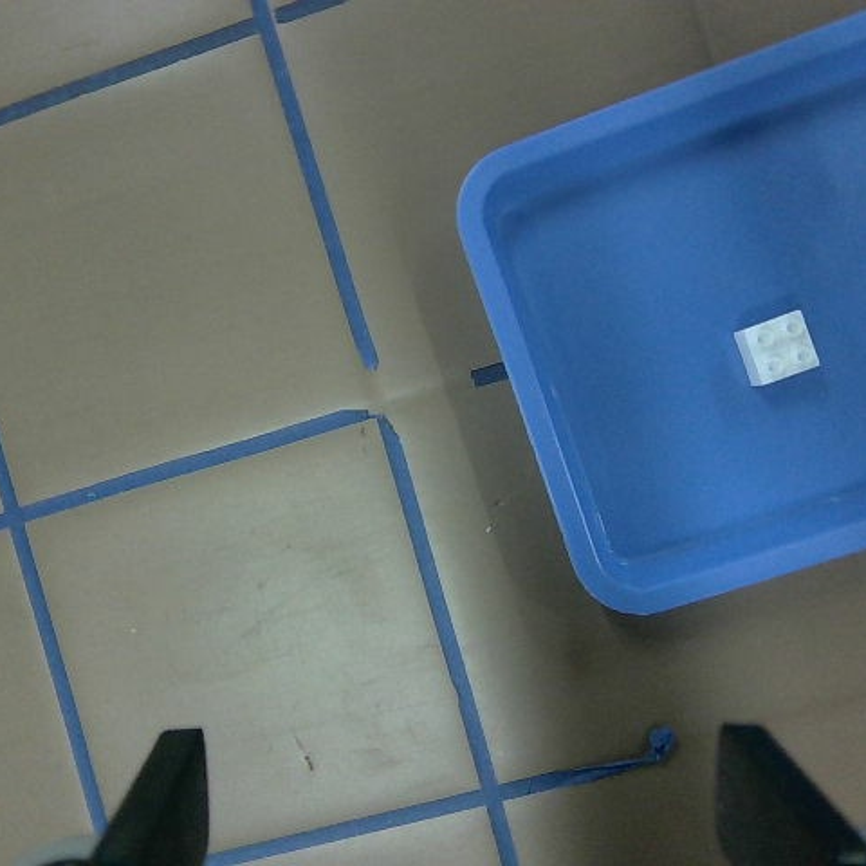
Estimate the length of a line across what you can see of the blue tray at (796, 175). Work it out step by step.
Physical span ≈ 26.6 cm
Edges: (702, 75), (860, 547)
Apparent span = √((860 - 702)² + (547 - 75)²) = 498 px
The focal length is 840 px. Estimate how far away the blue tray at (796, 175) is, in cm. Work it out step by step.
Distance = focal length × physical span / apparent span = 840 × 26.6 / 498 = 44.9 cm
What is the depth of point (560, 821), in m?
0.496
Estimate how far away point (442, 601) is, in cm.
49.9
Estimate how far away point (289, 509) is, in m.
0.508
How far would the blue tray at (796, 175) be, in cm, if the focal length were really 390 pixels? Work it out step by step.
Distance = focal length × physical span / apparent span = 390 × 26.6 / 498 = 20.8 cm
